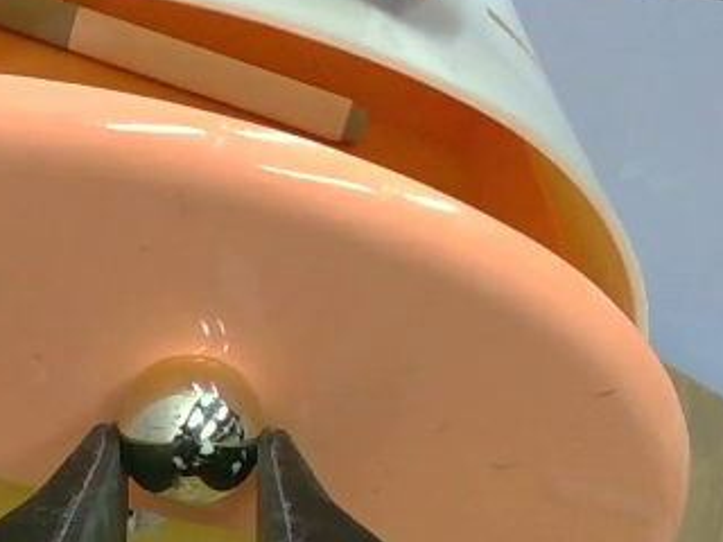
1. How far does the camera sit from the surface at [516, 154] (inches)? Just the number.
7.9
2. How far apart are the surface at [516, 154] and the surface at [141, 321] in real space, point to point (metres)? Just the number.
0.102
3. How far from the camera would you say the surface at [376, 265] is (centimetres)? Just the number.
12.5
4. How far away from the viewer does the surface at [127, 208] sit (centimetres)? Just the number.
11.6
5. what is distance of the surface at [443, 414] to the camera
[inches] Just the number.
5.7
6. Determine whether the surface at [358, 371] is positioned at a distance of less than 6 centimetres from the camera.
No.
